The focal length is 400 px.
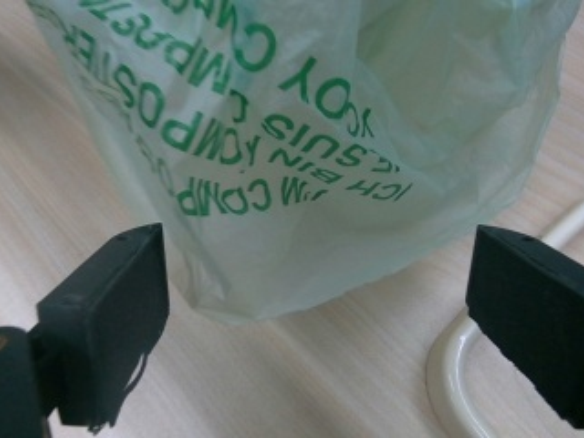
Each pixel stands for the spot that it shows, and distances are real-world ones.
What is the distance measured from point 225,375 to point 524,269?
12.6cm

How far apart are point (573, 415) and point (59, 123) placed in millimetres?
265

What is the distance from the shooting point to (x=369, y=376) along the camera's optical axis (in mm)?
166

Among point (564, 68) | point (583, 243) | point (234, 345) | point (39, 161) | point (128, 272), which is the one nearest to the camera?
point (128, 272)

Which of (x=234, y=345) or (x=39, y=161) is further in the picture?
(x=39, y=161)

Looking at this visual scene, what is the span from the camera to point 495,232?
0.09 metres

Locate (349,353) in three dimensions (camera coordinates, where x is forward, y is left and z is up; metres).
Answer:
(0.171, -0.024, -0.058)

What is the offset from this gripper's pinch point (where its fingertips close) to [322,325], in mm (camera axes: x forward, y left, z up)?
(64, -7, -41)

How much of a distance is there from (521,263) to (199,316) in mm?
135

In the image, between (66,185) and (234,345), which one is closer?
(234,345)

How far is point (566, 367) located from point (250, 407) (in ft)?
0.40

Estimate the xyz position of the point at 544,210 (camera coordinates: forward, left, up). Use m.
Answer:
(0.207, -0.130, 0.004)

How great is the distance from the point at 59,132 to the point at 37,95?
0.125 ft

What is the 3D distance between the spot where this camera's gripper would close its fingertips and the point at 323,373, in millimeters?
80

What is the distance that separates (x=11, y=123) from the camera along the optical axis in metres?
0.23

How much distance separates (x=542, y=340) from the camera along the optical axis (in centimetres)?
7.5

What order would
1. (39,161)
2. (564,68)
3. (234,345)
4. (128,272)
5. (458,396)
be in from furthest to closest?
(564,68) > (39,161) > (234,345) > (458,396) > (128,272)

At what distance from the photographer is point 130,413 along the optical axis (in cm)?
15.8

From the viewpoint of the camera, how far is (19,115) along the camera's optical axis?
236mm

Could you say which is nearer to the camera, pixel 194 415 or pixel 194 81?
pixel 194 81

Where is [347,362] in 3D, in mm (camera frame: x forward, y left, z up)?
(169, -23, -61)

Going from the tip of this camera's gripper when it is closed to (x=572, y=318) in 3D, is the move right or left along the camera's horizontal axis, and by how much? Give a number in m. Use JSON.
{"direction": "right", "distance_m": 0.042}

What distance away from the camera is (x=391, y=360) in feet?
0.56

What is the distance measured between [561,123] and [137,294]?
0.26 m

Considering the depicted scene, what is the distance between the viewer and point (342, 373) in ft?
0.55

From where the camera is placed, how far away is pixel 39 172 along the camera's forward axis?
215mm

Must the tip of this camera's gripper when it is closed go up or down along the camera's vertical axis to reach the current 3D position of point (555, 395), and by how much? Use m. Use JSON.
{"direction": "down", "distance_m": 0.026}
